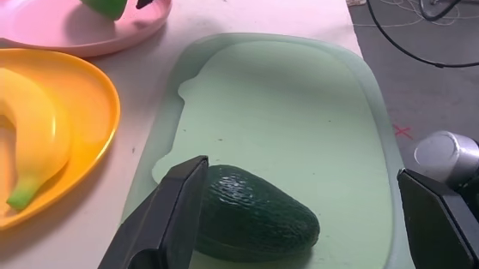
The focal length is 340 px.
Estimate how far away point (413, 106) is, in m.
1.708
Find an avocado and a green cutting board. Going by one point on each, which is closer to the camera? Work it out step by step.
Avocado: pixel (252, 223), depth ≈ 18.4 cm
Green cutting board: pixel (285, 108), depth ≈ 32.2 cm
Compare the depths: 18.4 < 32.2
Closer to the camera: avocado
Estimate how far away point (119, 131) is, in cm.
28.7
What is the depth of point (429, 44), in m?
2.095
